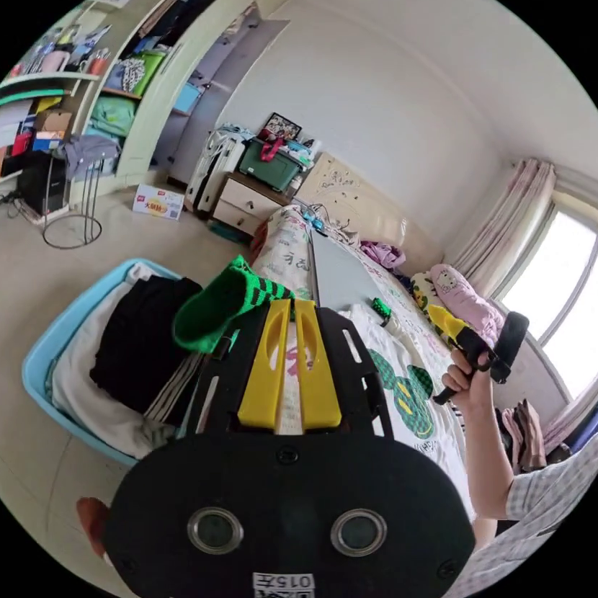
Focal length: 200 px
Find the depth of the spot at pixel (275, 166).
Roughly 148.6 cm from the viewpoint.
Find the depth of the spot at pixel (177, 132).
Roughly 143.3 cm from the viewpoint.
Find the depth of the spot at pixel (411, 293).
Roughly 173.0 cm from the viewpoint.
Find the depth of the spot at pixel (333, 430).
Roughly 6.1 cm from the viewpoint.
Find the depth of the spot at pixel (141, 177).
Roughly 131.5 cm from the viewpoint.
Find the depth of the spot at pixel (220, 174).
Roughly 138.9 cm from the viewpoint.
